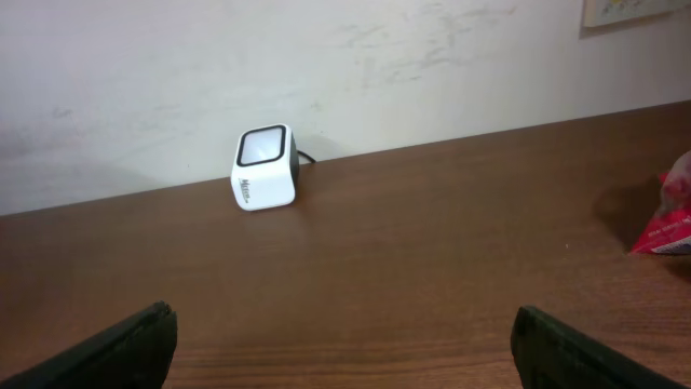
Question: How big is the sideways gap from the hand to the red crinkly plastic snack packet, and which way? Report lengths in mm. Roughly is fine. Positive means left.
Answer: -272

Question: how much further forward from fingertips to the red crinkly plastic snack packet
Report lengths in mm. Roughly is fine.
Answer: 182

